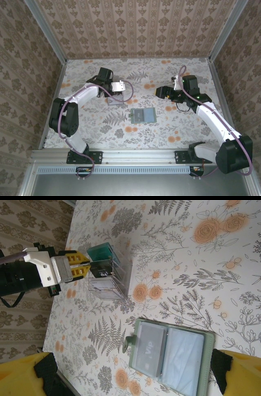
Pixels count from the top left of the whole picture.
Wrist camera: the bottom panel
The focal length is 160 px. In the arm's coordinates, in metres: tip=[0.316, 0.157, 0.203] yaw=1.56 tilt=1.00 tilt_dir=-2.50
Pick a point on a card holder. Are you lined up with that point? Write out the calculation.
Card holder: pixel (185, 359)
Spot straight below the gripper: (223, 349)
Error right in the picture ~ -0.056 m
Error up in the picture ~ -0.015 m
Picture right, in the arm's axes = (cos(yaw), sin(yaw)) = (cos(1.56), sin(1.56)) = (0.011, 1.000)
Picture up, in the arm's axes = (-sin(yaw), cos(yaw)) = (-1.000, 0.011)
Move = error right * picture right + error up * picture up = -0.056 * (0.011, 1.000) + (-0.015) * (-1.000, 0.011) = (0.014, -0.056) m
Goal = tip + move = (0.316, 0.157) + (0.014, -0.056) = (0.330, 0.101) m
Length of the move = sqrt(0.014**2 + (-0.056)**2) = 0.058 m
Lined up (within 0.02 m)? 0.058 >= 0.02, so no
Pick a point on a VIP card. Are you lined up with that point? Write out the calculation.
VIP card: pixel (149, 354)
Spot straight below the gripper: (223, 349)
Error right in the picture ~ -0.128 m
Error up in the picture ~ -0.007 m
Picture right, in the arm's axes = (cos(yaw), sin(yaw)) = (cos(1.56), sin(1.56)) = (0.011, 1.000)
Picture up, in the arm's axes = (-sin(yaw), cos(yaw)) = (-1.000, 0.011)
Move = error right * picture right + error up * picture up = -0.128 * (0.011, 1.000) + (-0.007) * (-1.000, 0.011) = (0.006, -0.128) m
Goal = tip + move = (0.316, 0.157) + (0.006, -0.128) = (0.322, 0.029) m
Length of the move = sqrt(0.006**2 + (-0.128)**2) = 0.128 m
Lined up (within 0.02 m)? 0.128 >= 0.02, so no
